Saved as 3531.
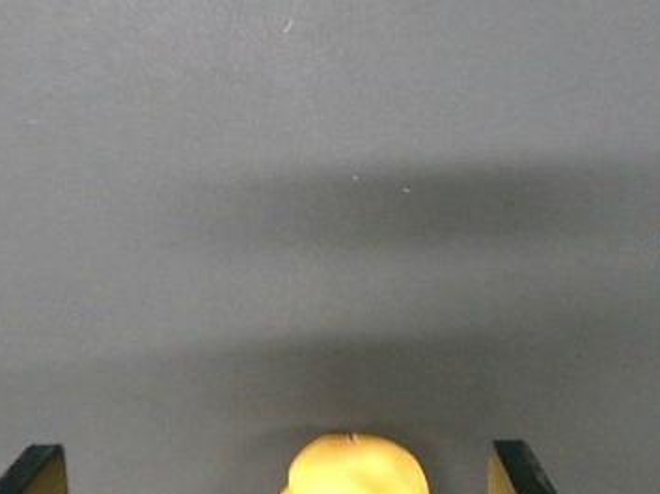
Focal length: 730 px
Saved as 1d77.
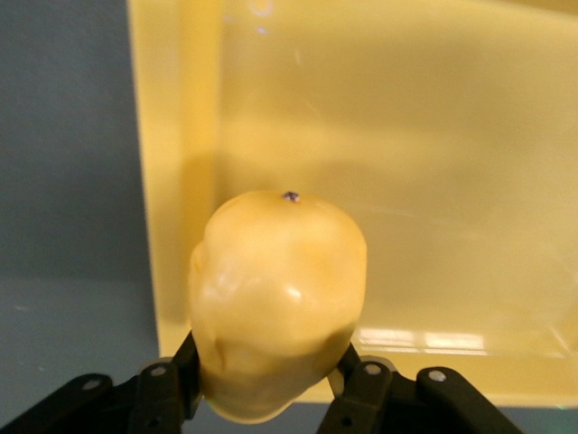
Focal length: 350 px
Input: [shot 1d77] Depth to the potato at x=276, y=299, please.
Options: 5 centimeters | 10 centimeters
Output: 10 centimeters
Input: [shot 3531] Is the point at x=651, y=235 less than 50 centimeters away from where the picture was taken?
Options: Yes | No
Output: Yes
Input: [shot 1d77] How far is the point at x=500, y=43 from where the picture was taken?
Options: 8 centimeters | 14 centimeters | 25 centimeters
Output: 14 centimeters
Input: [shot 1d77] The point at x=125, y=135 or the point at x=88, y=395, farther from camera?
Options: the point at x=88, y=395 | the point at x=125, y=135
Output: the point at x=125, y=135
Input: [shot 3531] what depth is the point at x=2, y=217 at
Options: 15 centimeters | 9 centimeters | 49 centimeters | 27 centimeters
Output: 27 centimeters
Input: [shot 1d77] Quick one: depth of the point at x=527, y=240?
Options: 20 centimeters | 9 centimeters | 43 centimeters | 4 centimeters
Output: 20 centimeters
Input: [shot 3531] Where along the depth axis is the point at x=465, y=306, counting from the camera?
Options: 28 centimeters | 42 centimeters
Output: 28 centimeters
